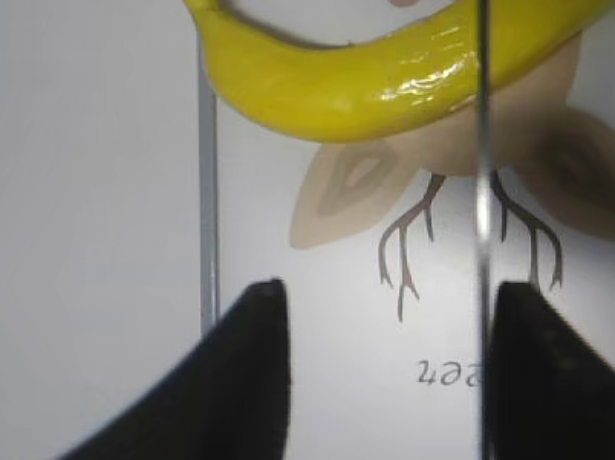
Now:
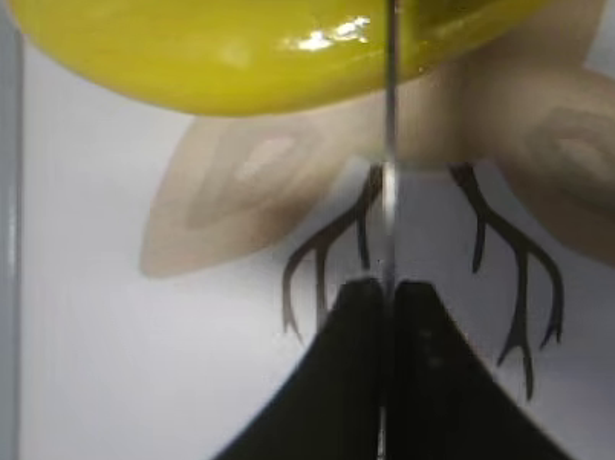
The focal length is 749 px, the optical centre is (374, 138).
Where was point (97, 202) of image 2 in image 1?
[262, 202]
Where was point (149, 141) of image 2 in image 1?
[293, 162]
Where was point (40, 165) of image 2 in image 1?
[228, 180]
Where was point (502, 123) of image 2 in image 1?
[515, 142]
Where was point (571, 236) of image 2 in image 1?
[564, 215]
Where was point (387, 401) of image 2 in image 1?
on the gripper
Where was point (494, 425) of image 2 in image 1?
on the gripper
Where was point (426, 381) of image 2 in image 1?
on the gripper
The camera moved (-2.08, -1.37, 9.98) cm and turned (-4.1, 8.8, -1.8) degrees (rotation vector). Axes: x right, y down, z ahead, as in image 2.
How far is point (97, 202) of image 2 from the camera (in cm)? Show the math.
Match in image 1: (262, 202)
Lens distortion: small
Corrected for the turn = (262, 202) rotated by (4.1, -8.8, 1.8) degrees = (140, 144)
Shift in y = 144 − 202 = -58 px
Pixels from centre = 144 − 138 = 6 px
Depth = (focal length × move down − pixels from centre × move ahead) / shift = (749 × (-1.37) − 6 × 9.98) / (-58) = (-1026.13 − 59.88) / (-58) = -1086.01 / (-58) = 18.7 cm
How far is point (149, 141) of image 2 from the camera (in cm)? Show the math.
Match in image 1: (293, 162)
Lens distortion: small
Corrected for the turn = (293, 162) rotated by (4.1, -8.8, 1.8) degrees = (174, 104)
Shift in y = 104 − 141 = -37 px
Pixels from centre = 104 − 138 = -34 px
Depth = (focal length × move down − pixels from centre × move ahead) / shift = (749 × (-1.37) − (-34) × 9.98) / (-37) = (-1026.13 − (-339.32)) / (-37) = -686.81 / (-37) = 18.6 cm
